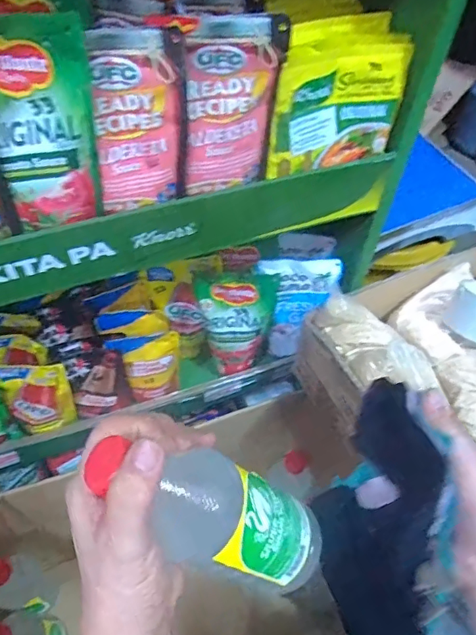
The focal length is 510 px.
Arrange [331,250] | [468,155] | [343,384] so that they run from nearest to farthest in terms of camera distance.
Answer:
[343,384] → [331,250] → [468,155]

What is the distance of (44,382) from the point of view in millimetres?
523

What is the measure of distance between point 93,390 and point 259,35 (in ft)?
1.31

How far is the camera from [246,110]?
1.227ft

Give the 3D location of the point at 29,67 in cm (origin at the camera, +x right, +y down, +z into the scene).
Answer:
(-12.8, -15.4, 31.4)

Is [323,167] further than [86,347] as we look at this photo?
No

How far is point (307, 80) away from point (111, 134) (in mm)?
150

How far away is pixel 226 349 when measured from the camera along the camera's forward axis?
2.043ft

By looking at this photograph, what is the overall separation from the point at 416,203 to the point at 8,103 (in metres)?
0.70

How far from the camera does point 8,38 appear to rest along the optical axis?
0.983 ft

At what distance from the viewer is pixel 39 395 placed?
54.0 centimetres

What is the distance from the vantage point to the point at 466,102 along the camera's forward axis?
1.45 meters

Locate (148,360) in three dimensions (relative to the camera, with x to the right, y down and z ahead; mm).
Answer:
(-100, 48, 569)

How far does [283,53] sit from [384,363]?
29.5 centimetres

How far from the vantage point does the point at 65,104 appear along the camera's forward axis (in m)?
0.33

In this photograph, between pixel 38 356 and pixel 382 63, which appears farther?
pixel 38 356

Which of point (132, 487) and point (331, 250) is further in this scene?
point (331, 250)

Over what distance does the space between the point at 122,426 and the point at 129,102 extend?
0.22m

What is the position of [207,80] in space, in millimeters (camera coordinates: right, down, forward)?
(-21, -167, 360)

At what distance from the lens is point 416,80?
1.312 ft

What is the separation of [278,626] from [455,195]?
0.70 metres

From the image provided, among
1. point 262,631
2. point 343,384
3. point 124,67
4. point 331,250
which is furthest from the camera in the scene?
point 262,631

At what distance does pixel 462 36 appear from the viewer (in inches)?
53.83
